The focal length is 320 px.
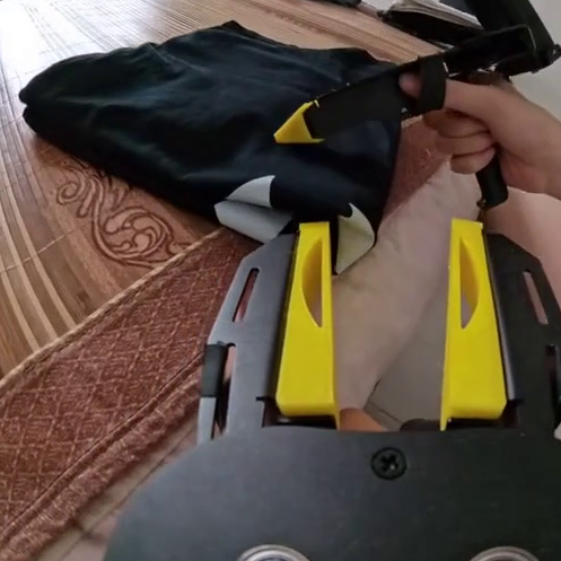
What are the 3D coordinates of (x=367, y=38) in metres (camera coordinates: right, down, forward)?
(0.166, -0.556, 0.578)

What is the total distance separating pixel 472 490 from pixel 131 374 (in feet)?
0.530

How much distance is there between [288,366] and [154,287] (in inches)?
5.33

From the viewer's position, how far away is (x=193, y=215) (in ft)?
0.729

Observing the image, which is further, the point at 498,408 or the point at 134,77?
the point at 134,77

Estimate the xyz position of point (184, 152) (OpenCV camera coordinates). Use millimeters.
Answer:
(-78, -92, 233)

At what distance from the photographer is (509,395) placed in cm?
5.7

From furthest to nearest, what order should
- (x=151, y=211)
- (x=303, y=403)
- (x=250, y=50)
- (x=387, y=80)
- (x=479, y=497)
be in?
1. (x=250, y=50)
2. (x=151, y=211)
3. (x=387, y=80)
4. (x=303, y=403)
5. (x=479, y=497)

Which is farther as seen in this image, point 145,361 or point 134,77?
point 134,77

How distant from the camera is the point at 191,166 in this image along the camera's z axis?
22.8 centimetres

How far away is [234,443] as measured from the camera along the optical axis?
6.0cm

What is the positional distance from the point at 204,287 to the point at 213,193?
0.063 metres

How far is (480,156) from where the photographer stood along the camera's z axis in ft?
0.606

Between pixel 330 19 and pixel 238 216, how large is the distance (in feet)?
2.440

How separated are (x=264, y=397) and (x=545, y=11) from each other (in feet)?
10.632

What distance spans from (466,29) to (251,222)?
40.59 inches

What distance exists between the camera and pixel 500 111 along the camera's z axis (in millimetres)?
148

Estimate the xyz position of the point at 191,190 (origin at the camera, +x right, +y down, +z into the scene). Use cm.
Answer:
(-6.4, -5.9, 21.5)

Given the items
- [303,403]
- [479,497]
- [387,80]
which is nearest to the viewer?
[479,497]

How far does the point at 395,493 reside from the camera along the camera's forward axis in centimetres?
4.6

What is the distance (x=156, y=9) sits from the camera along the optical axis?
0.503m

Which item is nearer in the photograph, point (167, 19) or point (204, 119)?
point (204, 119)

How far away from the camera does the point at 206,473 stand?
0.186 feet
